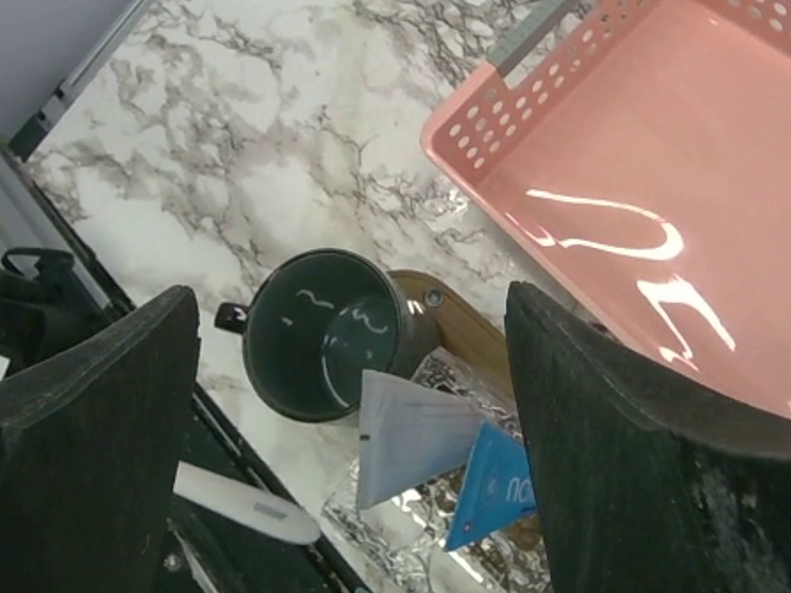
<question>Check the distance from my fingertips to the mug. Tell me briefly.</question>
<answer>29.3 cm away.</answer>
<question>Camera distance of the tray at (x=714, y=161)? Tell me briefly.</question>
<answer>Roughly 41.7 cm.</answer>
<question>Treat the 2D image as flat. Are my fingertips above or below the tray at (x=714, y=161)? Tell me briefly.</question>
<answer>In the 2D image, the fingertips are below the tray at (x=714, y=161).</answer>
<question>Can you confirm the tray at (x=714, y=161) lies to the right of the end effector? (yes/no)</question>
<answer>Yes</answer>
